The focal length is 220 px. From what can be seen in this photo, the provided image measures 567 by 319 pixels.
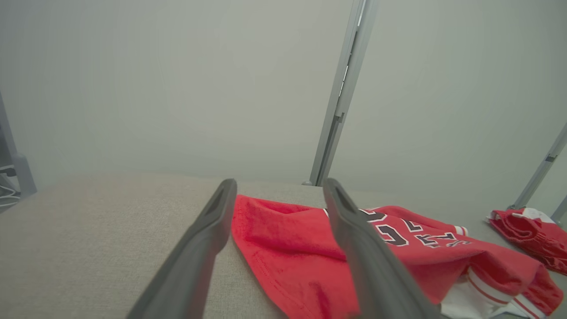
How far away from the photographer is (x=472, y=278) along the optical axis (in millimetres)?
223

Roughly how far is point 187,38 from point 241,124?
27.1cm

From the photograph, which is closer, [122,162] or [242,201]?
[242,201]

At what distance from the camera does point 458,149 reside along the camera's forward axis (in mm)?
812

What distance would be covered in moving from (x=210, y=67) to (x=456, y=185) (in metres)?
1.019

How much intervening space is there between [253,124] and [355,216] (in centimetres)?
62.9

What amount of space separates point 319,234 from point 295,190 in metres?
0.205

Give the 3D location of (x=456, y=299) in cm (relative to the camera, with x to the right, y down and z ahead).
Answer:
(19.7, 16.5, 23.9)

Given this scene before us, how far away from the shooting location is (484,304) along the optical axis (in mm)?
217

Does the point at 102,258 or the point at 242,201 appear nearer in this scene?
the point at 102,258

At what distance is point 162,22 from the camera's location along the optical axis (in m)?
0.543

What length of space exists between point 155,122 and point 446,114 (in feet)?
3.117

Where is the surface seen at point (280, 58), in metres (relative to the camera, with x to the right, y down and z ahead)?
(-0.007, -0.271, 0.621)

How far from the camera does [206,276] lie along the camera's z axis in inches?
2.75

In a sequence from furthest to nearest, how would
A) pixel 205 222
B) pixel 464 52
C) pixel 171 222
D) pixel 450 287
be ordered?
1. pixel 464 52
2. pixel 171 222
3. pixel 450 287
4. pixel 205 222

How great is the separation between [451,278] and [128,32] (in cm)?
78.7

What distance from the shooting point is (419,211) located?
45.5cm

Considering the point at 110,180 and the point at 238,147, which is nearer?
the point at 110,180

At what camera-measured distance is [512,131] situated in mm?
806

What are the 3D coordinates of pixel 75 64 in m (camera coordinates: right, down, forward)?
(-0.543, -0.235, 0.546)

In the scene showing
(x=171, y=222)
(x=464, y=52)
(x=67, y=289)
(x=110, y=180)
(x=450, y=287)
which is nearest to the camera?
(x=67, y=289)

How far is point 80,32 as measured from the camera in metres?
0.519

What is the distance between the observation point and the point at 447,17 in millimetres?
629
